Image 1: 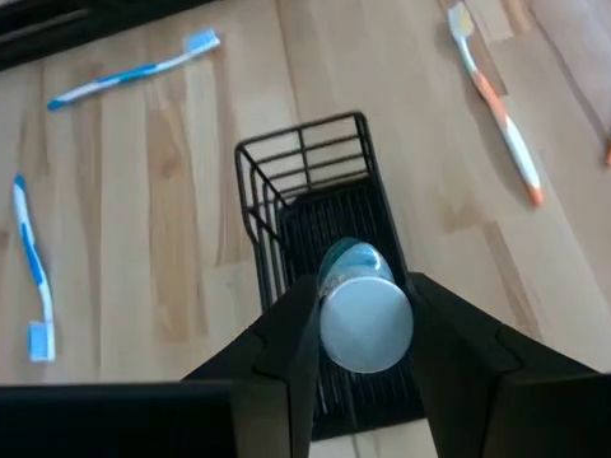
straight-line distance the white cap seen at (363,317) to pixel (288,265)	21.1 centimeters
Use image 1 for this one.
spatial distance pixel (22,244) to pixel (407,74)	36.2 centimeters
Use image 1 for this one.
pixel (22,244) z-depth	37.2 centimeters
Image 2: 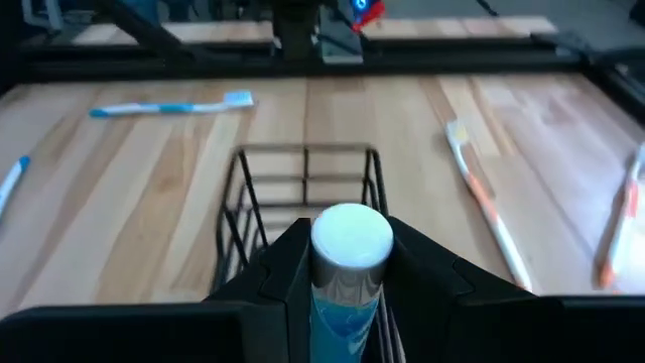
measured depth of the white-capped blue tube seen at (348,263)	9.5 centimeters
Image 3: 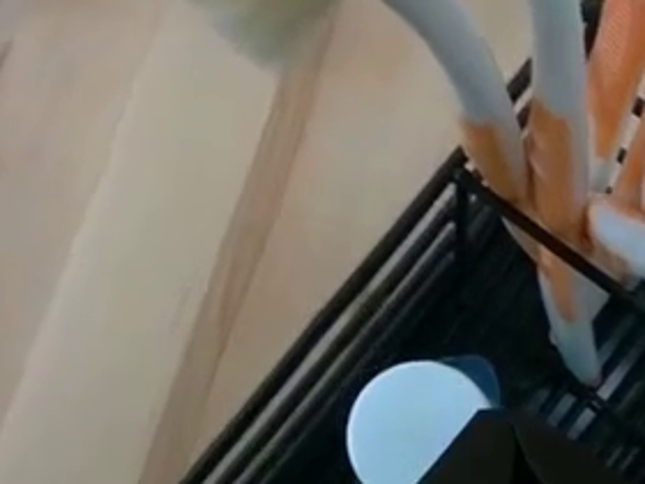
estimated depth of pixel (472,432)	9.3 centimeters
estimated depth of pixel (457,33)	7.6 centimeters
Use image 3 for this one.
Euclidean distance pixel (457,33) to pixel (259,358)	15.6 centimeters
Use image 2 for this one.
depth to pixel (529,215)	26.1 centimeters
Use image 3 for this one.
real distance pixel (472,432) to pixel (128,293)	15.8 centimeters
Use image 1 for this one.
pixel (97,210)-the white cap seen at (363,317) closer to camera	The white cap seen at (363,317)
